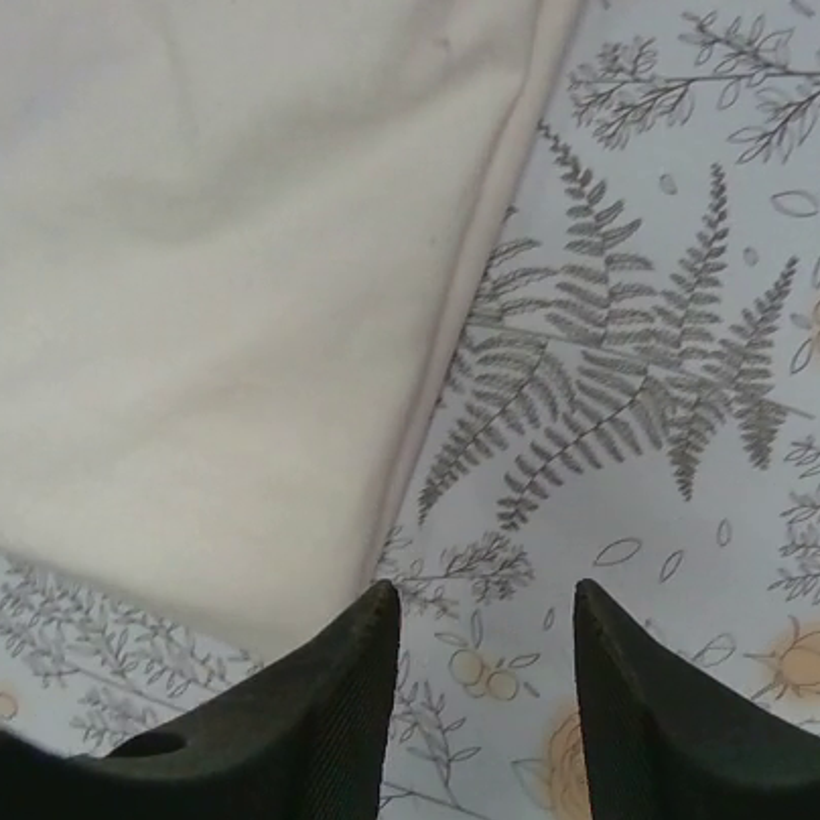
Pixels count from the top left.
Seen from the wrist camera, the cloth at column 169, row 242 is offset from the fingertips by 8 cm left.
Moving straight along its axis, the tool tip reaches the level of the cloth at column 169, row 242 after 8 cm.
